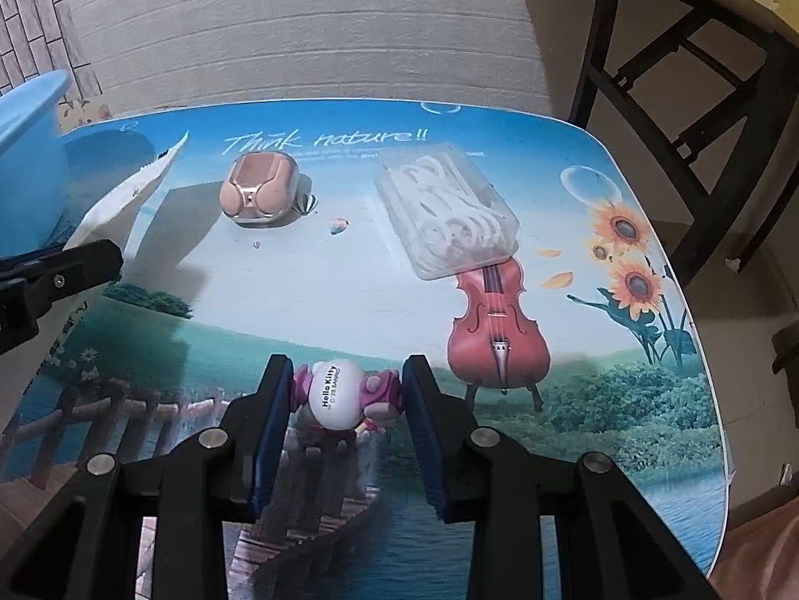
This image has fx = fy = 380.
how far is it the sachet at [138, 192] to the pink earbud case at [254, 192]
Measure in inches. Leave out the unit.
2.4
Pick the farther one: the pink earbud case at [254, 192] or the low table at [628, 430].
pink earbud case
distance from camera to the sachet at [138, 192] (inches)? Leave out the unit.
6.4
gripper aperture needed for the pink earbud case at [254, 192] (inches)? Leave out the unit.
1.7
